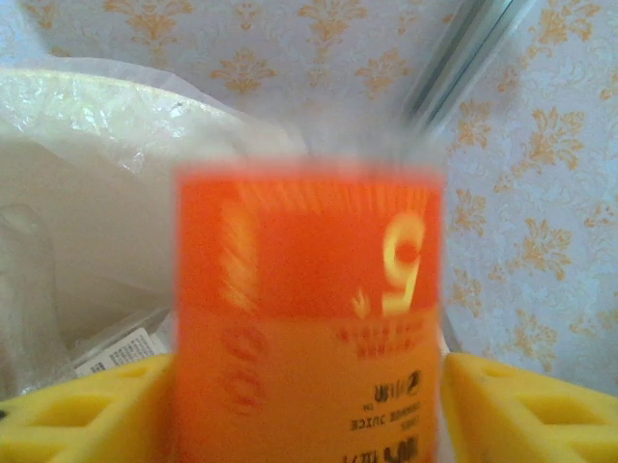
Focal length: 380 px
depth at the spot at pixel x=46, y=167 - 0.15 meters
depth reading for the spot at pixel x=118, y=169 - 0.16 meters
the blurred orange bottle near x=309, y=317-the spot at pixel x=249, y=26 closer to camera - the blurred orange bottle near x=309, y=317
